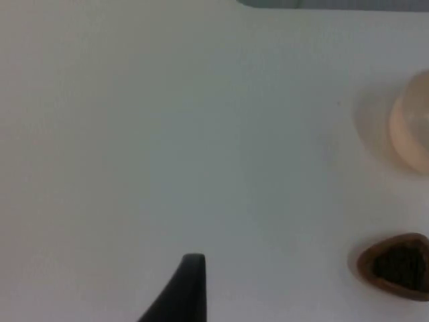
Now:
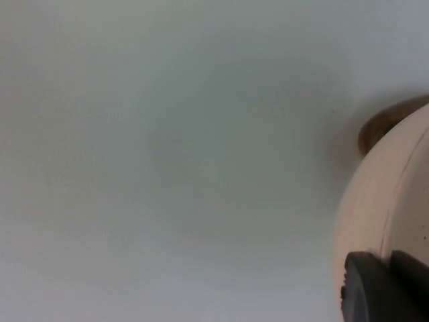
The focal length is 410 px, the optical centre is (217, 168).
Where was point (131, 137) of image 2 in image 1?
[225, 274]
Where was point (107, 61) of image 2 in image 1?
[209, 231]
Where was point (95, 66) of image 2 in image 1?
[203, 234]
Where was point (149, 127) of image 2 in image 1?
[234, 267]
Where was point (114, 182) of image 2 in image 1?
[218, 302]
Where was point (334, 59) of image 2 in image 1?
[339, 220]
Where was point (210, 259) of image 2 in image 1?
out of view
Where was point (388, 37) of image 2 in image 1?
[370, 204]
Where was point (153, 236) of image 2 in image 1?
out of view
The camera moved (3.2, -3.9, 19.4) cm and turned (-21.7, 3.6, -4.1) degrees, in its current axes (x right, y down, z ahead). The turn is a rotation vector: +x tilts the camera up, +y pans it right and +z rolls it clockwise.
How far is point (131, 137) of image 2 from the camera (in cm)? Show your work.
Same point in image 1: (225, 274)
Lens distortion: small
Without the rotation = (225, 274) rotated by (21.7, -3.6, 4.1) degrees = (197, 116)
Shift in x = 197 - 131 = 66 px
Pixels from centre = 197 - 217 = -20 px
Depth = (focal length * move right - pixels from centre * move ahead) / shift = (410 * 3.2 - (-20) * 19.4) / 66 = (1312 - (-388)) / 66 = 1700 / 66 = 25.8 cm
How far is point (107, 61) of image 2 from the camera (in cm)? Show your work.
Same point in image 1: (209, 231)
Lens distortion: small
Without the rotation = (209, 231) rotated by (21.7, -3.6, 4.1) degrees = (184, 72)
Shift in x = 184 - 107 = 77 px
Pixels from centre = 184 - 217 = -33 px
Depth = (focal length * move right - pixels from centre * move ahead) / shift = (410 * 3.2 - (-33) * 19.4) / 77 = (1312 - (-640.2)) / 77 = 1952.2 / 77 = 25.4 cm
